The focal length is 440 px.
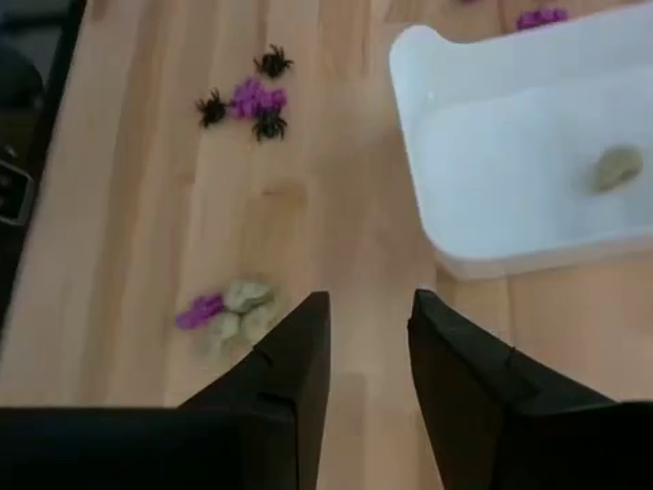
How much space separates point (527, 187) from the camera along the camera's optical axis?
280 millimetres

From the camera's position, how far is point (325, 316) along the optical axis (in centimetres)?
9.1

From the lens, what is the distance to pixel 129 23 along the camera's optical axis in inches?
15.91

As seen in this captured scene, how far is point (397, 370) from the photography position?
0.267 metres

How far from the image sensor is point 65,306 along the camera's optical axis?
12.94 inches

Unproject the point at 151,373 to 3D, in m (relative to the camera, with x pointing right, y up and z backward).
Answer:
(-0.117, -0.087, -0.300)

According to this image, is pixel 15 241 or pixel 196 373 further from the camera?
pixel 15 241

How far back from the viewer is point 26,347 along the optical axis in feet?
1.069

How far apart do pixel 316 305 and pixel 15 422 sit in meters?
0.066

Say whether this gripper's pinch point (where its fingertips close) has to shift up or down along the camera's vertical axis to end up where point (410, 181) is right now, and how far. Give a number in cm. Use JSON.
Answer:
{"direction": "up", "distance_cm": 6.2}

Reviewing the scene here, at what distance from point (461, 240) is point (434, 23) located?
6.88 inches

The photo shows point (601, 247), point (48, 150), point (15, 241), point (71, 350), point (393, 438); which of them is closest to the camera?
point (601, 247)

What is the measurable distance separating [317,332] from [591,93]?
297 millimetres

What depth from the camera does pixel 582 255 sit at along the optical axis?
0.762ft

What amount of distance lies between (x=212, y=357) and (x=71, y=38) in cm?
33.3

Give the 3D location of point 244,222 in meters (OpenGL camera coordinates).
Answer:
(-0.058, 0.016, -0.318)

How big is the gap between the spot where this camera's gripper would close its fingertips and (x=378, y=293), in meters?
0.176

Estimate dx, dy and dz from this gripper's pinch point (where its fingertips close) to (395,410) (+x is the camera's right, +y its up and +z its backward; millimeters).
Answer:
(28, -79, -152)

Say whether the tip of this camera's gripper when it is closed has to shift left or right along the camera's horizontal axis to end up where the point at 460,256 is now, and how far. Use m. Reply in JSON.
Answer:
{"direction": "right", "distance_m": 0.048}

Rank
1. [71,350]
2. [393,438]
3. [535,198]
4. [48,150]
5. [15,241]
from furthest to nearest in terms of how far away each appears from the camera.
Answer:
1. [48,150]
2. [15,241]
3. [71,350]
4. [535,198]
5. [393,438]

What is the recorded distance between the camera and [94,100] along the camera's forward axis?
384 mm

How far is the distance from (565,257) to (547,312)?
0.149 ft

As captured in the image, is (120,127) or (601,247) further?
(120,127)

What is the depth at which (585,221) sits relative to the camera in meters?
0.265

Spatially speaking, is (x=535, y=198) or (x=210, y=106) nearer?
(x=535, y=198)

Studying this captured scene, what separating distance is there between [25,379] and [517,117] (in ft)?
1.280

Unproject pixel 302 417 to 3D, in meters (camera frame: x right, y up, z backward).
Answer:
(-0.003, -0.024, -0.062)
